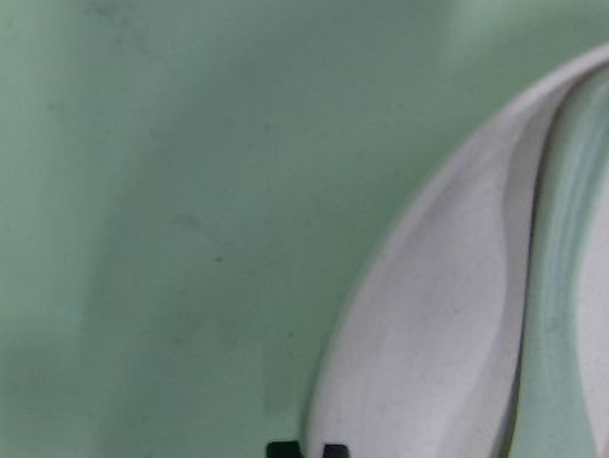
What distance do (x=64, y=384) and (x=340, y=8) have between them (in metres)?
0.116

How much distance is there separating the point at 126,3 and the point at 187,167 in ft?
0.129

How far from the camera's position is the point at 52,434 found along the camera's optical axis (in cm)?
16.6

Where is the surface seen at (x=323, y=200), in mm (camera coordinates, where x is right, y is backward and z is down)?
(5, -186, -8)

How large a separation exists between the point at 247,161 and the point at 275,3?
38 millimetres

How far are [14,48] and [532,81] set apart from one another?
14.1 cm

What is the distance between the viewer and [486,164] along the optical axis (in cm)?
18.2

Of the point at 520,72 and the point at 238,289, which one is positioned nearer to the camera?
the point at 238,289

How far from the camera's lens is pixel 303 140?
180mm

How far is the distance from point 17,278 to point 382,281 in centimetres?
9.0

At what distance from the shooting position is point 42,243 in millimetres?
157

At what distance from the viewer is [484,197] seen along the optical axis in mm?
185

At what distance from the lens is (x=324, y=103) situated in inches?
7.12

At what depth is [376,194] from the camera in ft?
0.631

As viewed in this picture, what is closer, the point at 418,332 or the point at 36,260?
the point at 36,260

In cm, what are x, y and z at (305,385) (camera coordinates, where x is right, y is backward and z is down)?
(0.0, -19.5, 4.4)

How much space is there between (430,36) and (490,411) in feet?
0.341

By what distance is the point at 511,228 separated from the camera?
0.619ft

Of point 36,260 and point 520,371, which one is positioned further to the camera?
point 520,371

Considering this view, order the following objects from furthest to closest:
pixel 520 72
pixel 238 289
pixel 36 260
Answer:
pixel 520 72, pixel 238 289, pixel 36 260

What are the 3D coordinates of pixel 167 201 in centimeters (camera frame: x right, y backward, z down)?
(-3.4, -16.8, -0.7)

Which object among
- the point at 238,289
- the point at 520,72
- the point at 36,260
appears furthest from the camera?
the point at 520,72

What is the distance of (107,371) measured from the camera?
0.557ft
